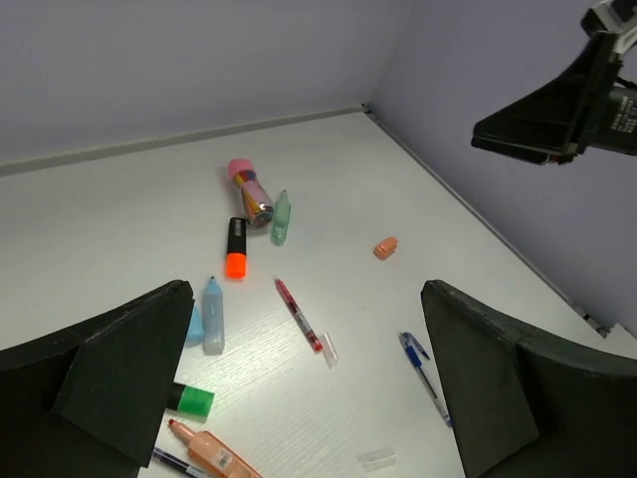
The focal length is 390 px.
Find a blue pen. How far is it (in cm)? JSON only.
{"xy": [408, 339], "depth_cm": 55.3}
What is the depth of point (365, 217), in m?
0.700
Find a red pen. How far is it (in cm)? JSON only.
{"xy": [286, 296], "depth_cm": 53.3}
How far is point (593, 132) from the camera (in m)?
0.338
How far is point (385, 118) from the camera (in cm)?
97.9
